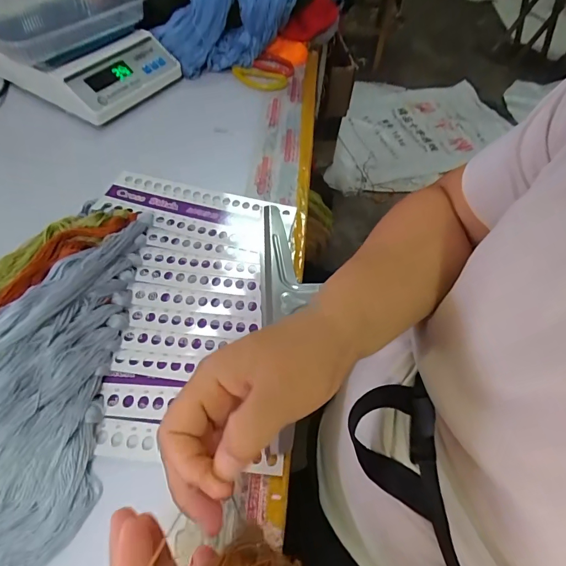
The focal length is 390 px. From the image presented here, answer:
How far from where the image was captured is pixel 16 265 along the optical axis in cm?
41.9

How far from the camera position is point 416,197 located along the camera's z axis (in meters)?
0.36

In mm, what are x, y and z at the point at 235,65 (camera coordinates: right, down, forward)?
(-85, -391, 691)

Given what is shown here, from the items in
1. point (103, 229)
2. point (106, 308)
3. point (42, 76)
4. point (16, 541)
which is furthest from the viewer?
point (42, 76)

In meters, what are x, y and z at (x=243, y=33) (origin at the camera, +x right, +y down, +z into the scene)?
(-0.070, -0.434, 0.667)

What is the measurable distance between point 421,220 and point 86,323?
0.32 metres

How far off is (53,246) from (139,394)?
187 mm

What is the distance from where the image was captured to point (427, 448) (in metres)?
0.30

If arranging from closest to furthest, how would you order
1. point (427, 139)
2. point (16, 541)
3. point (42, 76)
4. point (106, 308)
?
point (16, 541)
point (106, 308)
point (42, 76)
point (427, 139)

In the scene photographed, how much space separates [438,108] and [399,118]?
0.667ft

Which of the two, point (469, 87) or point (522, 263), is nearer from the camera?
point (522, 263)

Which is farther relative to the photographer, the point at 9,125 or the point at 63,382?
the point at 9,125

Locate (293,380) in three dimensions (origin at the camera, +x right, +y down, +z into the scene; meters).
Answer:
(0.006, 0.054, 0.222)

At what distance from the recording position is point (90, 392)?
35.0 cm

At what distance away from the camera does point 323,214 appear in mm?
948

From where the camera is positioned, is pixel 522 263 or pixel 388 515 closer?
pixel 522 263

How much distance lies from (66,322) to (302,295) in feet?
0.77

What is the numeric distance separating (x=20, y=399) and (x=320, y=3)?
77.6 cm

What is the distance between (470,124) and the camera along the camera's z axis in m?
1.66

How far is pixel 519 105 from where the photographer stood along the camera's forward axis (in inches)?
69.74

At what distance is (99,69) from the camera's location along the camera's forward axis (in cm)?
57.3

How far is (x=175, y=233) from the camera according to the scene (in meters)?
0.47

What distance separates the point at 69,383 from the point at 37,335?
0.05 metres
